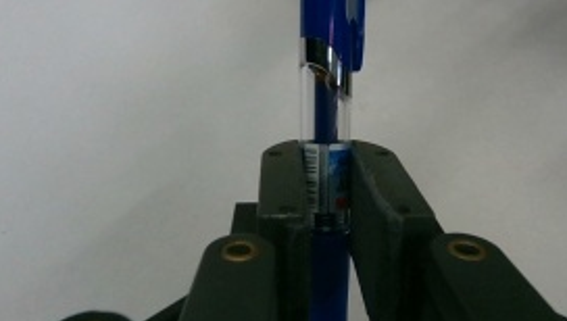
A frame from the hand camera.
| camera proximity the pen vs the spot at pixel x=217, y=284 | the spot at pixel x=217, y=284 |
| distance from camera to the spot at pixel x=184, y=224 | 171 millimeters |
